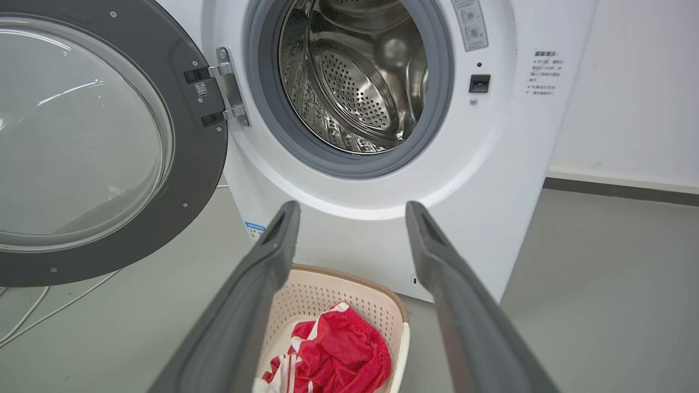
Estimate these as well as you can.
Operator: How far away from the viewer does pixel (203, 325) sit?
(a) 6 cm (b) 3 cm (c) 2 cm
Robot: a
Operator: How far is pixel (303, 375) from me, looking through this camera?
(a) 26 cm (b) 124 cm (c) 44 cm (d) 74 cm
Robot: c
Operator: Work out which of pixel (234, 90) and pixel (593, 241) is closer to the camera.
(a) pixel (593, 241) (b) pixel (234, 90)
Robot: b
Operator: What depth does the camera see pixel (63, 291) at?
(a) 76 cm (b) 45 cm
Robot: a
